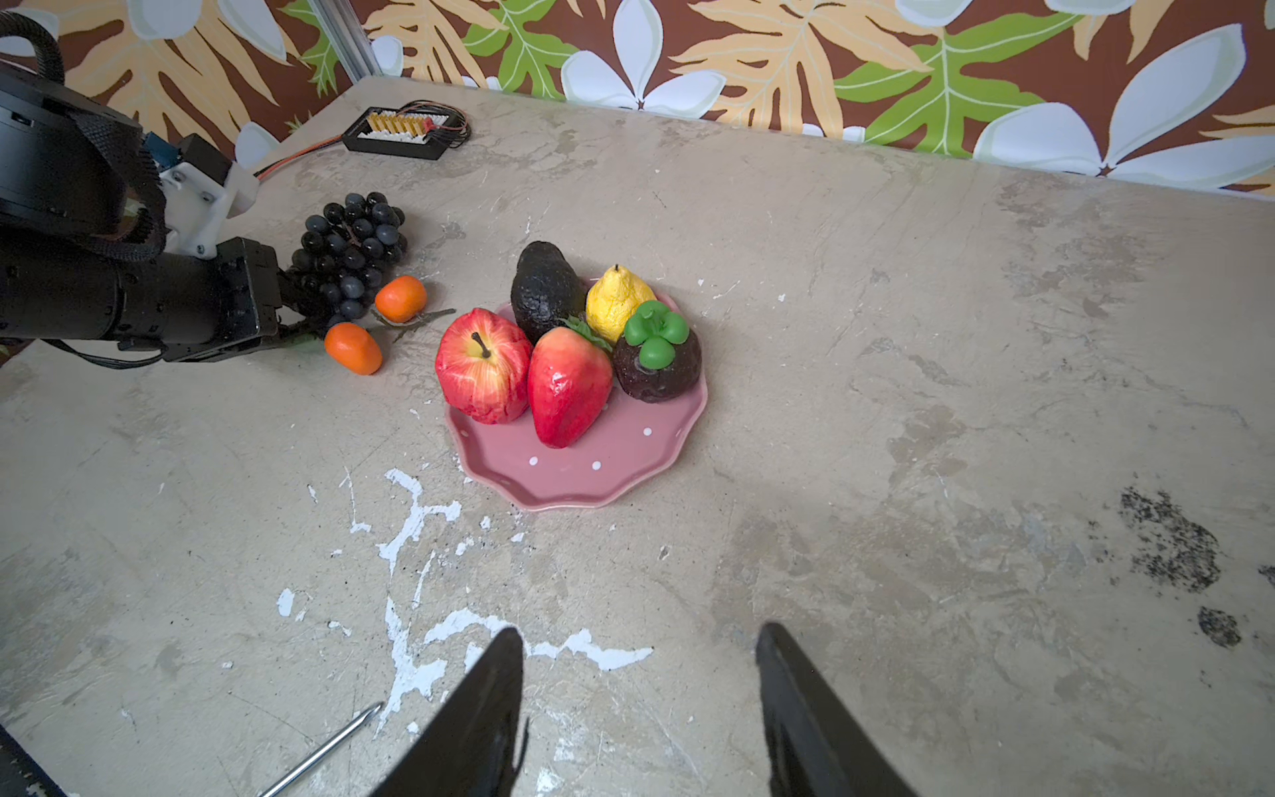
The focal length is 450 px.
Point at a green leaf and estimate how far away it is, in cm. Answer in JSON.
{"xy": [538, 51], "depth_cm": 59.3}
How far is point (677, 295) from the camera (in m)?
0.399
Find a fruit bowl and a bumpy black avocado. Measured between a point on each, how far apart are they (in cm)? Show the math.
Fruit bowl: at (631, 443), depth ~ 32.1 cm
Bumpy black avocado: at (546, 297), depth ~ 32.9 cm
Gap in the image plane ~ 11.7 cm
Depth gap = 32.9 - 32.1 = 0.8 cm
Straight-line distance = sqrt(gap in the image plane**2 + depth gap**2) = sqrt(11.7**2 + 0.8**2) = 11.7 cm
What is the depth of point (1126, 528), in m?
0.269
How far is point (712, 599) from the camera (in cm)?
27.4
